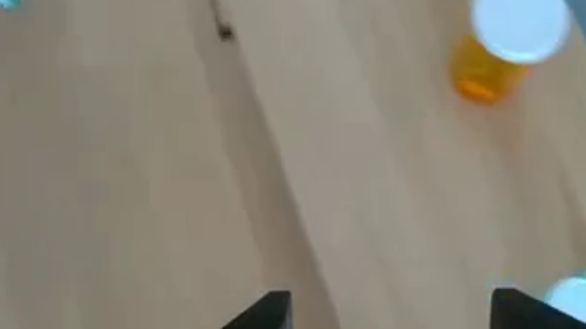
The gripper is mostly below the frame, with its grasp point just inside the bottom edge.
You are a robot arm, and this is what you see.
Looking down the gripper's axis, the fingertips are behind the orange white-capped bottle at pixel (519,13) by 8 inches.
For the TCP to aim directly at the orange white-capped bottle at pixel (519,13), the required in-plane correction is 3 inches right and 2 inches up.
